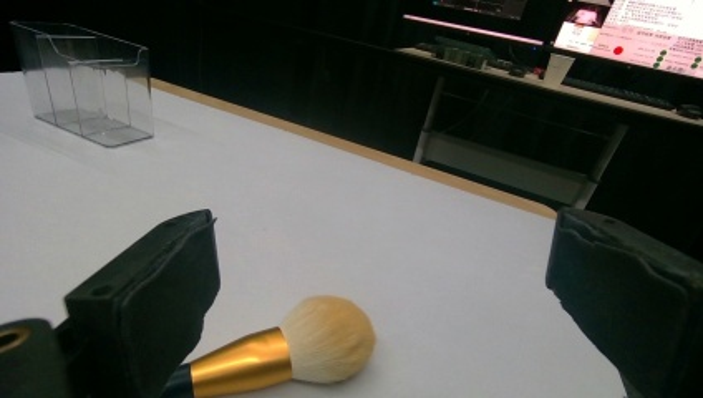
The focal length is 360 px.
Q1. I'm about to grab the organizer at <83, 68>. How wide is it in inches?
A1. 5.2 inches

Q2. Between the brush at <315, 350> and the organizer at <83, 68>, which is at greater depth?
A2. the organizer

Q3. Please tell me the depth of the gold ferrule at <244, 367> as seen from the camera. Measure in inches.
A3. 6.9 inches

